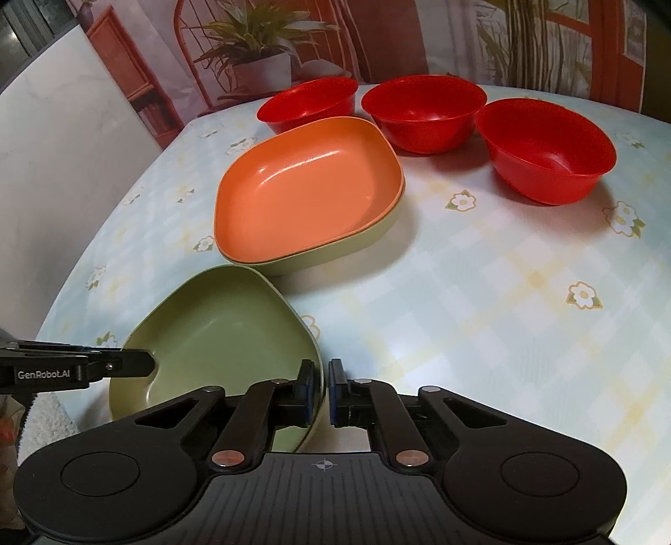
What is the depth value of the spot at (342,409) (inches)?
3.8 inches.
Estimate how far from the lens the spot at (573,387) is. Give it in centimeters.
14.0 centimeters.
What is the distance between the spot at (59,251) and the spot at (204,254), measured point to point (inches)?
36.5 inches.
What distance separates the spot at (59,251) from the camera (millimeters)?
772 millimeters.
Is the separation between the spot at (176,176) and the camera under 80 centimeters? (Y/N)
Y.
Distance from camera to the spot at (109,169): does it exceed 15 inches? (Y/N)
Y.
